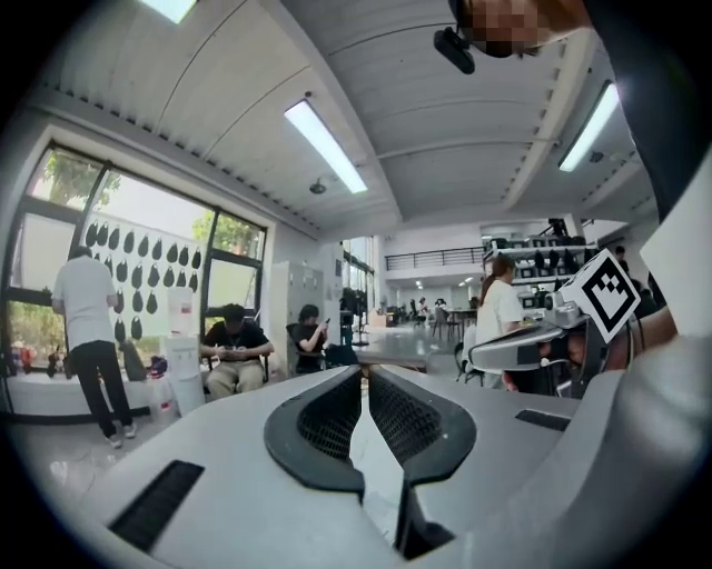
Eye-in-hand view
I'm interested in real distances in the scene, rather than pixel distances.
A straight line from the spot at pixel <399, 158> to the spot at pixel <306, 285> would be 7.6 ft long.
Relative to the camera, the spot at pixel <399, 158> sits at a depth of 5.7 ft.
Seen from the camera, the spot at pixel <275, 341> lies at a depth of 7.6 ft.
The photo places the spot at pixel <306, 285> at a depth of 9.0 ft.
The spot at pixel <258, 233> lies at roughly 8.9 ft from the camera.
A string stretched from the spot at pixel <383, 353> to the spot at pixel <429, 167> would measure 10.5 ft.
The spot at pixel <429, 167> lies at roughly 6.1 ft from the camera.
